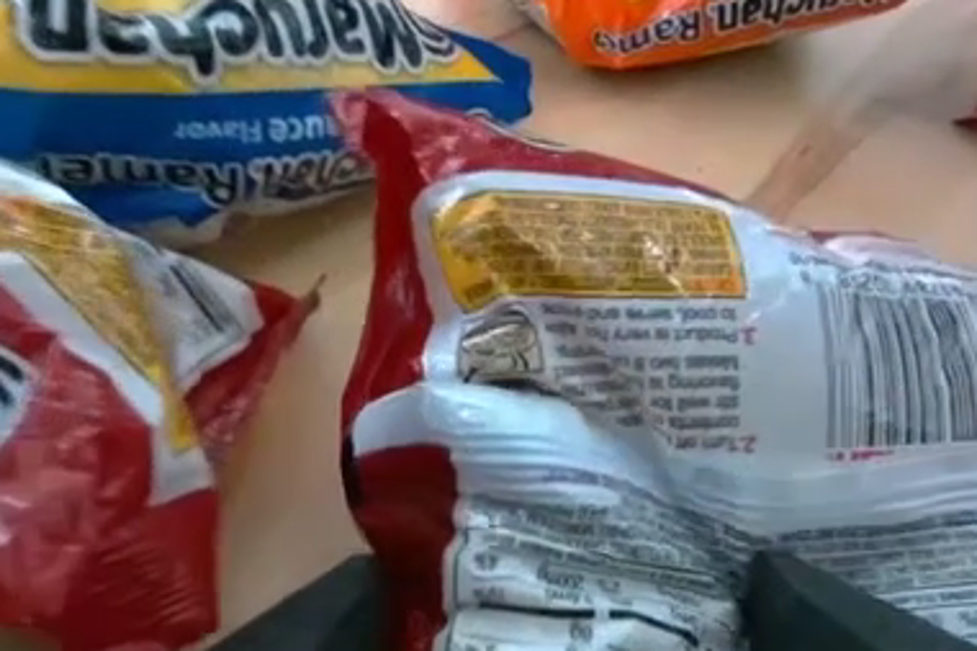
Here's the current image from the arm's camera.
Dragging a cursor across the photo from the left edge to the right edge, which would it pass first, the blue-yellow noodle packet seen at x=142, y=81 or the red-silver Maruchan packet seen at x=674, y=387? the blue-yellow noodle packet
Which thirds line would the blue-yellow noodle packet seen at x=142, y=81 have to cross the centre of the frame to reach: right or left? right
